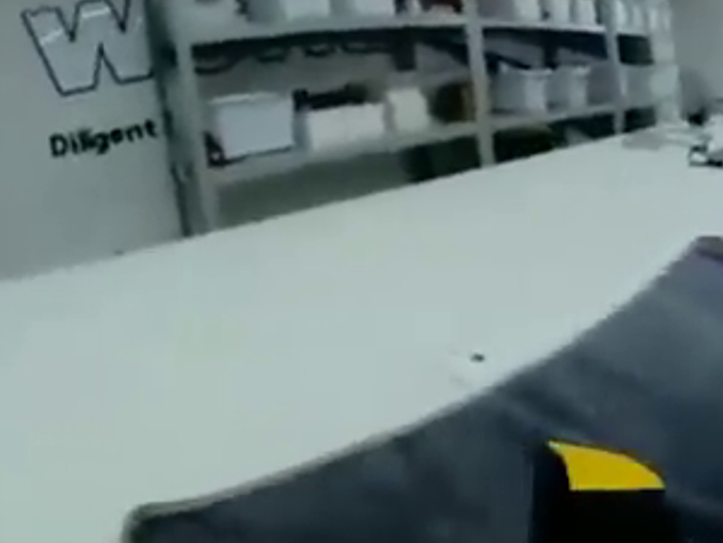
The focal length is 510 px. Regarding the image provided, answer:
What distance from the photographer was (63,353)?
1.551ft

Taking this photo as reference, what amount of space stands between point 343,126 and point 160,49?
3.208 feet

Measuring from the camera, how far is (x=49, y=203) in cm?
205.1

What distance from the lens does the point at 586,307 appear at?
18.88 inches

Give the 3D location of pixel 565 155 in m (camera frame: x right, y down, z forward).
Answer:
(0.552, -0.285, 1.256)

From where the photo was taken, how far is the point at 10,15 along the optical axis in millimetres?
1726

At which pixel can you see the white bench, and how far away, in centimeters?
[222,353], 47.0 centimeters

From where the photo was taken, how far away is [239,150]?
2.175m

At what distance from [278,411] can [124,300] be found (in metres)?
0.345

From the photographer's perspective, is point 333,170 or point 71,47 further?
point 333,170

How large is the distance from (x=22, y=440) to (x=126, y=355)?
0.152 meters

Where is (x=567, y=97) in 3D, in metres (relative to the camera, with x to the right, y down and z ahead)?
(1.467, -1.115, 3.160)

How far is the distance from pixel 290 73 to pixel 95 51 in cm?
103.9

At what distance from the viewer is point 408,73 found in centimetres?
297.8

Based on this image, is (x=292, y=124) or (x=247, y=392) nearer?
(x=247, y=392)

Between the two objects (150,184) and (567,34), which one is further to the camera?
(567,34)

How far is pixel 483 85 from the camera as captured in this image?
2.480 metres

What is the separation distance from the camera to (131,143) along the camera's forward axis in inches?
87.16
